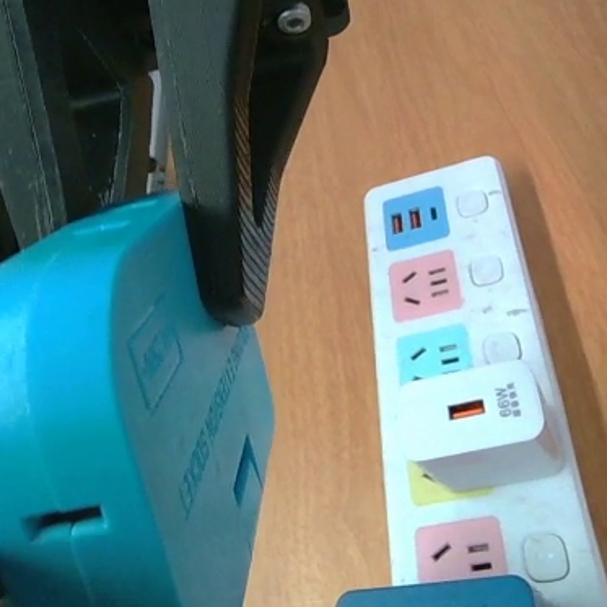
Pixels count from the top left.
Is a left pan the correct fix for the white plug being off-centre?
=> No
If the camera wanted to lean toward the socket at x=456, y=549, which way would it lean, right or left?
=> Right
